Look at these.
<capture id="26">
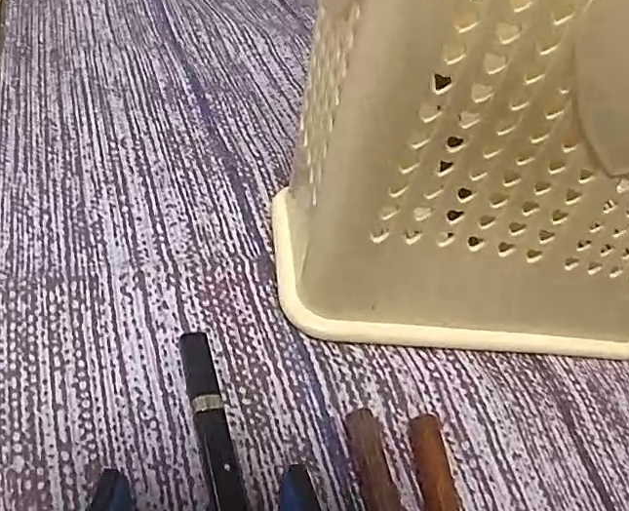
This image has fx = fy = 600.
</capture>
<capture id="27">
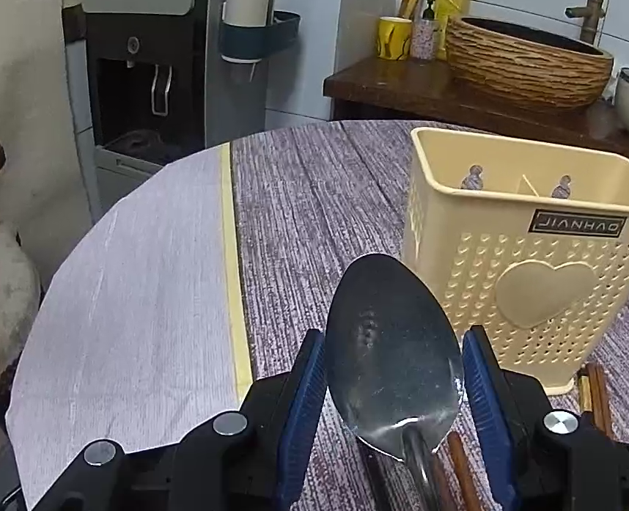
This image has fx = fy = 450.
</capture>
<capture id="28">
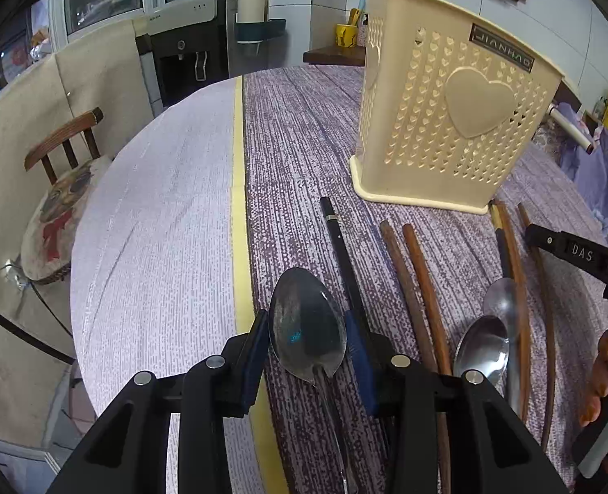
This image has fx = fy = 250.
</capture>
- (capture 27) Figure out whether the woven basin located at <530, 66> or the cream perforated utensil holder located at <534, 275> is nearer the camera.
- The cream perforated utensil holder
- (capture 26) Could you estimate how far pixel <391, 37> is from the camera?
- 10 cm
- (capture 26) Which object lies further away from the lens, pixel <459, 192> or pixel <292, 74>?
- Pixel <292, 74>
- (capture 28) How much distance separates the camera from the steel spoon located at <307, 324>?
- 10 cm
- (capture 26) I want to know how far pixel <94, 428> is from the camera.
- 13 cm
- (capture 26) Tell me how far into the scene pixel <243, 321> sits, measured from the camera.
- 16 cm
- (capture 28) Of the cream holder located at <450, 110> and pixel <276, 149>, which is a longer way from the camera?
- Pixel <276, 149>
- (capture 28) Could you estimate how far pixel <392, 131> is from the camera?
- 14 cm
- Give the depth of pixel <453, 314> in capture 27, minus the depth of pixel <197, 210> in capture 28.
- 5 cm
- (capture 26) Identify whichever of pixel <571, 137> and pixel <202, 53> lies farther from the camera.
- Pixel <202, 53>
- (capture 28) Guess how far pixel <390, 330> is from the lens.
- 13 cm
